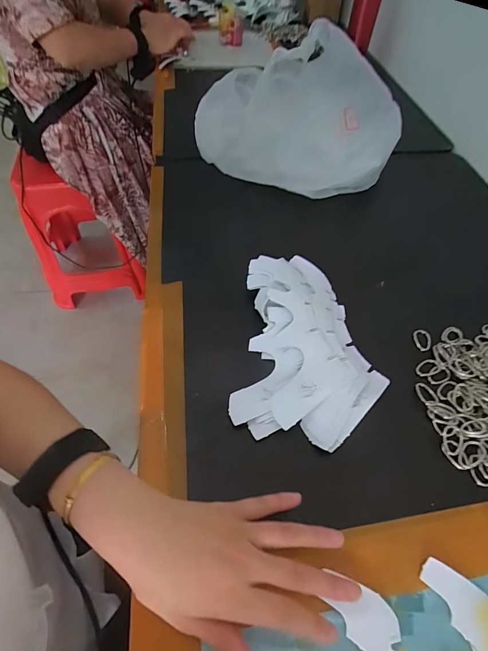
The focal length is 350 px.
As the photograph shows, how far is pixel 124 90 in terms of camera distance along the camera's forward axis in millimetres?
872

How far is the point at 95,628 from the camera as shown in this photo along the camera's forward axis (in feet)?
1.182

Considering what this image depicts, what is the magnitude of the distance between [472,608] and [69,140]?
3.545ft

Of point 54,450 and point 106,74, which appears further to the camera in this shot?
point 106,74

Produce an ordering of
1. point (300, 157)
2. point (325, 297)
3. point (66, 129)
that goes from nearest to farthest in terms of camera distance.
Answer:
point (325, 297) → point (300, 157) → point (66, 129)

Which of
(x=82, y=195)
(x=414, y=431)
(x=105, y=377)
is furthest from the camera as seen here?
(x=105, y=377)

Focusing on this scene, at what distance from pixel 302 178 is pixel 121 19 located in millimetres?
672

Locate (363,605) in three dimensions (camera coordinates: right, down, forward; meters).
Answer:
(0.092, 0.215, 0.268)

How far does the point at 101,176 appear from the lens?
923mm

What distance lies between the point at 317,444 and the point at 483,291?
1.336 feet

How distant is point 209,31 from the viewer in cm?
92.2

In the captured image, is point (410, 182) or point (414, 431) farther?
point (410, 182)

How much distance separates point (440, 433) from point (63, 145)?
982mm

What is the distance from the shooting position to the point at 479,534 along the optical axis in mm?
303

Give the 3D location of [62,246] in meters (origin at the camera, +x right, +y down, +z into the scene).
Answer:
(-0.704, -0.308, 1.354)

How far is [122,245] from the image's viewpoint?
111.9 cm

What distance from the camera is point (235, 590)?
0.234 metres

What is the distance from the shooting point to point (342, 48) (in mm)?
507

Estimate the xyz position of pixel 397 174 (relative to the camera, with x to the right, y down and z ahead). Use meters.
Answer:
(0.260, -0.256, 0.590)

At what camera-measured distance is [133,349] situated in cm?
113.7

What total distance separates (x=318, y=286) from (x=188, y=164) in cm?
32.9

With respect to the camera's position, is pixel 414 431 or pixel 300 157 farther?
pixel 300 157

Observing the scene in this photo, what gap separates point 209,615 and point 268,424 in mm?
158
